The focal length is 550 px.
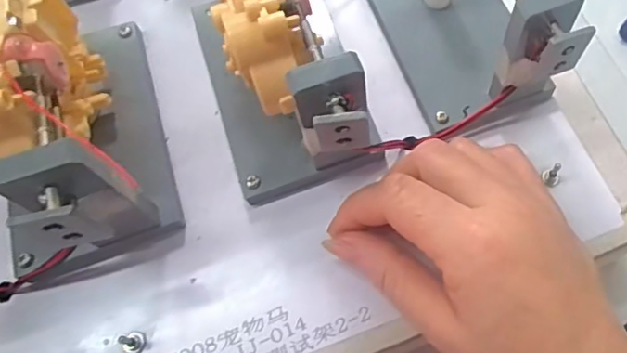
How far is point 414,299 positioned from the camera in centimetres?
22.5

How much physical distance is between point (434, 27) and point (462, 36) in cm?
1.7

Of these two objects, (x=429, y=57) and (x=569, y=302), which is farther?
(x=429, y=57)

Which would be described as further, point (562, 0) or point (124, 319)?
point (124, 319)

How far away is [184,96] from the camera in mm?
304

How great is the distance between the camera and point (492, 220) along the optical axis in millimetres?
204

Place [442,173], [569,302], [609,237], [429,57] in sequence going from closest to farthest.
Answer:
[569,302] → [442,173] → [609,237] → [429,57]

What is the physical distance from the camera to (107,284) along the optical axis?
0.266m

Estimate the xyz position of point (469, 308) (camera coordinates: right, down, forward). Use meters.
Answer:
(0.059, 0.049, 0.204)

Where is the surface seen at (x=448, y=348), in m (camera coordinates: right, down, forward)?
(0.054, 0.068, 0.218)

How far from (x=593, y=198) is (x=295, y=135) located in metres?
0.149

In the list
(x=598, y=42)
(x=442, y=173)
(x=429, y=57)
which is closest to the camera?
(x=442, y=173)

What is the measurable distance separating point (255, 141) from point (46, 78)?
0.087m

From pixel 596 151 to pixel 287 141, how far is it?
0.156 meters

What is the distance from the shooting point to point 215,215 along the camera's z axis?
0.275m

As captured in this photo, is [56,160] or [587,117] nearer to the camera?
[56,160]

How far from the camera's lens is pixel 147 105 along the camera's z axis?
0.299 m

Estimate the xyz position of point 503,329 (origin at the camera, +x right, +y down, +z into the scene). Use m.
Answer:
(0.070, 0.056, 0.197)

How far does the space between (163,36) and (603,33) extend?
293mm

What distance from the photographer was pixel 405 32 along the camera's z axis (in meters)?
0.294

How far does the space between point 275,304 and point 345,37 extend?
0.467ft

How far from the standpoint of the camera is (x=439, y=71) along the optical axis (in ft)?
0.927

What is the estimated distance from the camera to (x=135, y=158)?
28.5cm
